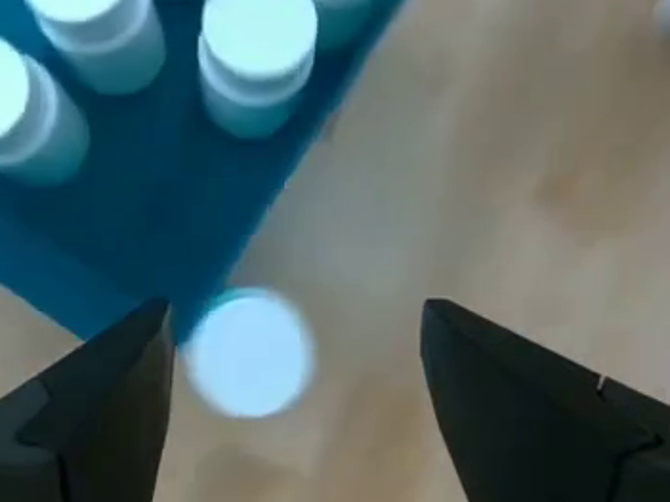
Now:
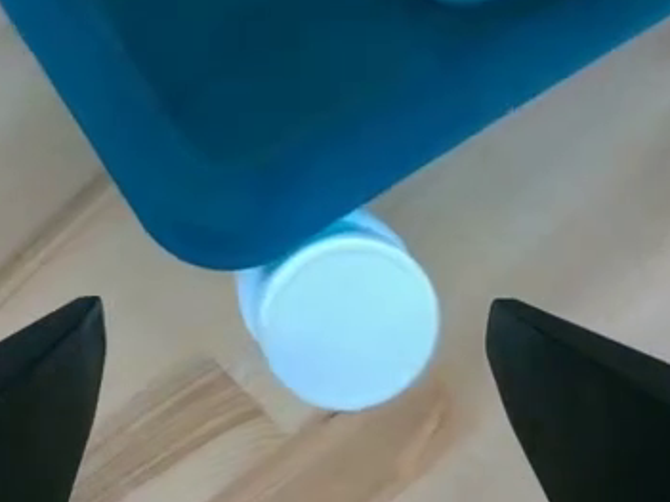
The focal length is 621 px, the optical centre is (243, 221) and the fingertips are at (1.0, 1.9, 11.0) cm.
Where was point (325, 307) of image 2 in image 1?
[234, 349]
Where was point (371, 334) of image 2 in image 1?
[270, 352]
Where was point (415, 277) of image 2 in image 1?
[278, 305]
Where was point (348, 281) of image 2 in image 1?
[239, 327]
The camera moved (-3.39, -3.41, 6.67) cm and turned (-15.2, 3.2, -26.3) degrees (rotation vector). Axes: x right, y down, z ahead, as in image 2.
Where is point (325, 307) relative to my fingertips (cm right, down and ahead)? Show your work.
Match in image 1: (234, 349)
Lens distortion: small
With the camera's turn undone = (234, 349) rotated by (15.2, -3.2, 26.3) degrees = (183, 163)
Parallax in y = 163 − 307 = -144 px
Pixels from centre = 163 − 221 = -58 px
Depth = (focal length × move down − pixels from centre × move ahead) ÷ parallax = (621 × (-3.41) − (-58) × 6.67) ÷ (-144) = (-2117.61 − (-386.86)) ÷ (-144) = -1730.75 ÷ (-144) = 12.0 cm
Right of the camera = (x − centre x) × depth ÷ focal length = (325 − 243) × 12.0 ÷ 621 = 1.6 cm
Down from the camera = (y − centre y) × depth ÷ focal length = (307 − 221) × 12.0 ÷ 621 = 1.7 cm
Offset = (right, down, depth) − fingertips = (1.6, 1.7, 12.0) − (1.0, 1.9, 11.0) = (0.6, -0.2, 1.0) cm
Would closing now pinch that exact spot? maybe
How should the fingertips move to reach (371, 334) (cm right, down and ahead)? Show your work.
Match in image 1: (270, 352)
Lens distortion: small
With the camera's turn undone = (270, 352) rotated by (15.2, -3.2, 26.3) degrees = (213, 182)
Parallax in x = 213 − 371 = -158 px
Pixels from centre = 213 − 243 = -30 px
Depth = (focal length × move right − pixels from centre × move ahead) ÷ parallax = (621 × (-3.39) − (-30) × 6.67) ÷ (-158) = (-2105.19 − (-200.1)) ÷ (-158) = -1905.09 ÷ (-158) = 12.1 cm
Right of the camera = (x − centre x) × depth ÷ focal length = (371 − 243) × 12.1 ÷ 621 = 2.5 cm
Down from the camera = (y − centre y) × depth ÷ focal length = (334 − 221) × 12.1 ÷ 621 = 2.2 cm
Offset = (right, down, depth) − fingertips = (2.5, 2.2, 12.1) − (1.0, 1.9, 11.0) = (1.5, 0.3, 1.1) cm
Would closing now pinch that exact spot? maybe
